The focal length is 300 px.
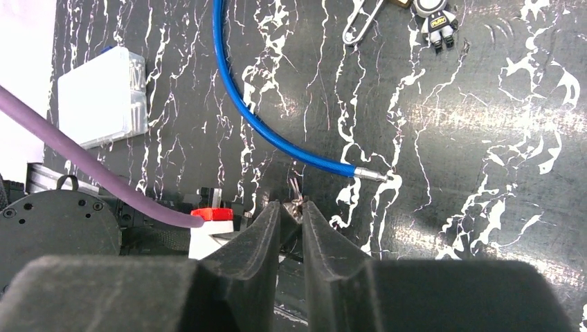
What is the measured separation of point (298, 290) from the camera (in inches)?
13.34

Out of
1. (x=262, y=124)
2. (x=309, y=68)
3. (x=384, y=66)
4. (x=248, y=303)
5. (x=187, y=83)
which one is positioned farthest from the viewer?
(x=187, y=83)

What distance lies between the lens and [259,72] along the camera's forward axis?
14.59 inches

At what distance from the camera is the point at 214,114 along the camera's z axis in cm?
40.8

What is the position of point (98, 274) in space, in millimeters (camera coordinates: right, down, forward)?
(-22, 12, 33)

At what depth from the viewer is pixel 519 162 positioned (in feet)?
0.784

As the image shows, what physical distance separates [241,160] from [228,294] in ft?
1.122

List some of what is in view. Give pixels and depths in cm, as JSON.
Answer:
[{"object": "white plastic box", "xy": [104, 97], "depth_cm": 47.3}, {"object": "small figure keychain", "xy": [436, 17], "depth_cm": 25.9}, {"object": "keys", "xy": [296, 188], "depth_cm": 34.0}]

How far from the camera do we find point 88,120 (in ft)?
1.612

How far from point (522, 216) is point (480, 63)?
0.131 meters

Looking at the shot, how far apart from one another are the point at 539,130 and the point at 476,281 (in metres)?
0.268

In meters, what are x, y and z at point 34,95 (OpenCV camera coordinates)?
(-0.589, -0.168, 0.674)

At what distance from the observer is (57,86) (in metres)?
0.646

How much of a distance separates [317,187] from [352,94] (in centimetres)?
10.5

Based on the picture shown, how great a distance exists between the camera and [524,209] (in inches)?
9.31

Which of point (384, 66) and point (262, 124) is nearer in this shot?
point (384, 66)

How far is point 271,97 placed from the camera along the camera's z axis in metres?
0.361

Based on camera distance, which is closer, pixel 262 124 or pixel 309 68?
pixel 309 68
